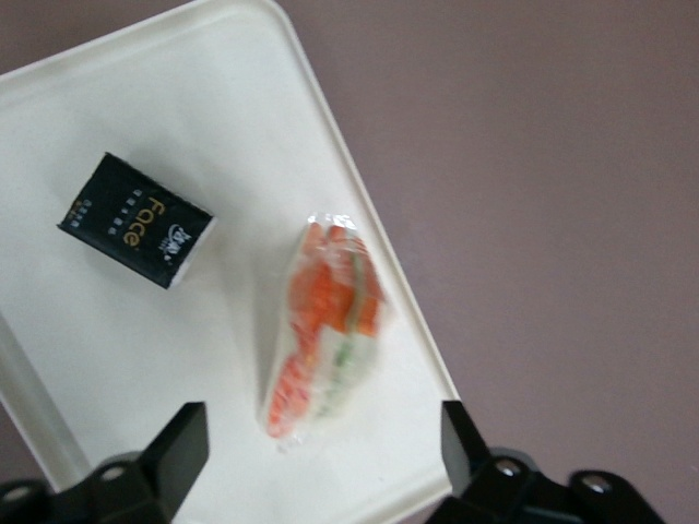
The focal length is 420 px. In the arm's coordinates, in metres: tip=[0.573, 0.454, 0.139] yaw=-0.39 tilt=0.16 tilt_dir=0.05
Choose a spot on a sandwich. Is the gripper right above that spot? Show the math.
Sandwich: pixel (327, 326)
Where the gripper would land: (319, 362)
Offset right in the picture ≈ 0.004 m
Offset up in the picture ≈ 0.020 m
Picture right, in the arm's axes = (cos(yaw), sin(yaw)) = (cos(-0.39), sin(-0.39)) = (0.925, -0.380)
Picture up, in the arm's axes = (-sin(yaw), cos(yaw)) = (0.380, 0.925)
Move = offset right × picture right + offset up × picture up = 0.004 × (0.925, -0.380) + 0.020 × (0.380, 0.925) = (0.011, 0.017) m
New position = tip + move = (0.573, 0.454) + (0.011, 0.017) = (0.584, 0.471) m
Distance to move = √(0.011² + 0.017²) = 0.02025 m
Lined up (within 0.02 m)? 0.02025 ≥ 0.02, so no
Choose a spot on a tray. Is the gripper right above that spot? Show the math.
Tray: pixel (217, 143)
Where the gripper would land: (319, 362)
Offset right in the picture ≈ -0.060 m
Offset up in the picture ≈ 0.128 m
Picture right, in the arm's axes = (cos(yaw), sin(yaw)) = (cos(-0.39), sin(-0.39)) = (0.925, -0.380)
Picture up, in the arm's axes = (-sin(yaw), cos(yaw)) = (0.380, 0.925)
Move = offset right × picture right + offset up × picture up = -0.060 × (0.925, -0.380) + 0.128 × (0.380, 0.925) = (-0.007, 0.141) m
New position = tip + move = (0.573, 0.454) + (-0.007, 0.141) = (0.566, 0.595) m
Distance to move = √((-0.007)² + 0.141²) = 0.141 m
Lined up (within 0.02 m)? 0.141 ≥ 0.02, so no
